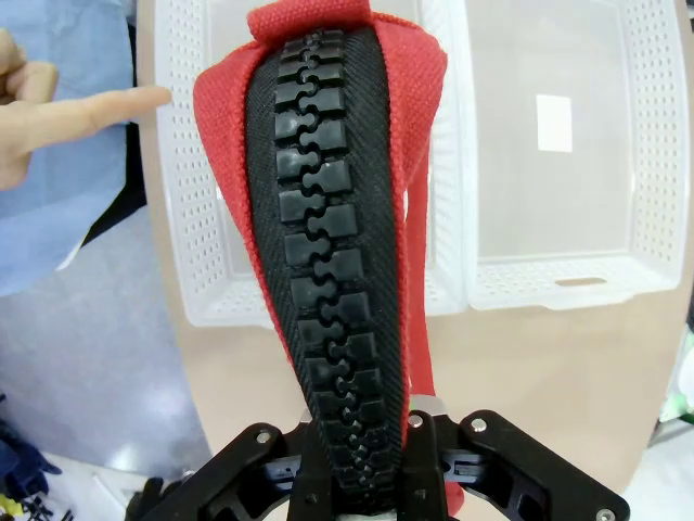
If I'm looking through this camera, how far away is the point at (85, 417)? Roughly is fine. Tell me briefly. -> The point at (85, 417) sits 1.60 metres from the camera.
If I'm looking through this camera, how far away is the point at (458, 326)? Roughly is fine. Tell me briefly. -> The point at (458, 326) sits 0.36 metres from the camera.
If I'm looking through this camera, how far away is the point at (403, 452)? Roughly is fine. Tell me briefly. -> The point at (403, 452) sits 0.09 metres from the camera.
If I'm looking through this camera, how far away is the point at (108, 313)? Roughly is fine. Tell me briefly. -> The point at (108, 313) sits 1.41 metres from the camera.
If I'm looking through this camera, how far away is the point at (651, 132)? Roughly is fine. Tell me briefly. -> The point at (651, 132) sits 0.27 metres from the camera.
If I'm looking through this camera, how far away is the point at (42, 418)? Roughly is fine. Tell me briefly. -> The point at (42, 418) sits 1.63 metres from the camera.
